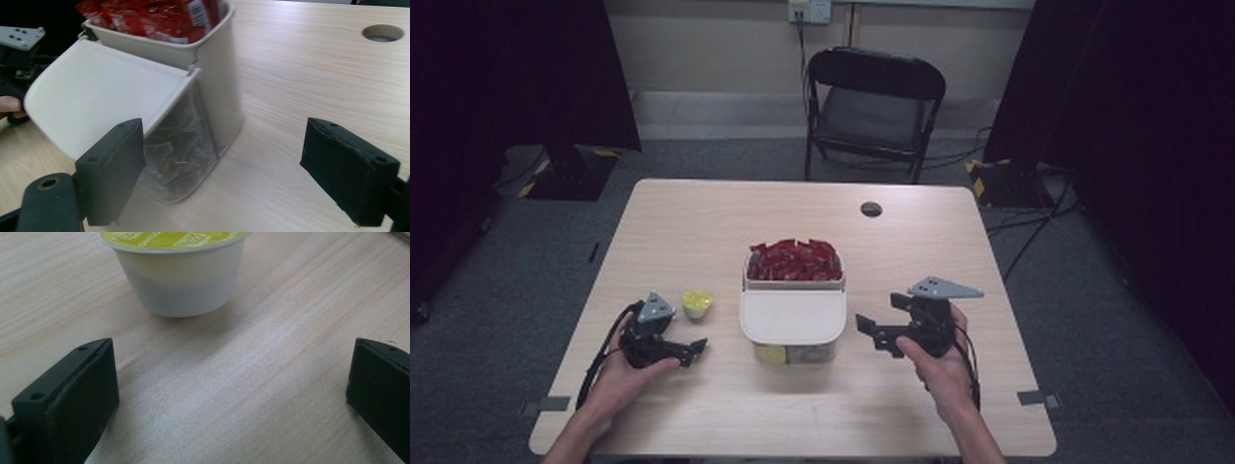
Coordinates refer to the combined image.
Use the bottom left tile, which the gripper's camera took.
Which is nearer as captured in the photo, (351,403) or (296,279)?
(351,403)

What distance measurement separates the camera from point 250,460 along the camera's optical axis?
0.304 ft

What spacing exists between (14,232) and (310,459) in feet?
0.565

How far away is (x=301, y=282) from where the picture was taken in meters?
0.124

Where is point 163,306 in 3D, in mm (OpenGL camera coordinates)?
(-15, 15, -100)

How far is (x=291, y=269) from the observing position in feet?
0.419

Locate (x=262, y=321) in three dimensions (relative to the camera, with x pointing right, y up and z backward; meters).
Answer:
(0.025, 0.011, -0.115)

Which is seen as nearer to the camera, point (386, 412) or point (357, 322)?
point (386, 412)

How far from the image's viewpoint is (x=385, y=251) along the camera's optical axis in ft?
0.436

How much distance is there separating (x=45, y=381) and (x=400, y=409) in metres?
0.088

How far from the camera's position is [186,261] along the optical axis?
0.081 m

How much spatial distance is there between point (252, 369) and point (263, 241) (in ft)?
0.229

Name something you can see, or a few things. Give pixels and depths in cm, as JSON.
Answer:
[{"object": "yellow-lidded capsule", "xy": [181, 260], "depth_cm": 8.1}]

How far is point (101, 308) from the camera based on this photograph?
4.64 inches

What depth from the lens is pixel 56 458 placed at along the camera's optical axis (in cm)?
6.0

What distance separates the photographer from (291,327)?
0.114 metres

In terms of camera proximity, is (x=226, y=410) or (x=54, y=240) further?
(x=54, y=240)

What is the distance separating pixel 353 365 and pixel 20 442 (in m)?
0.091
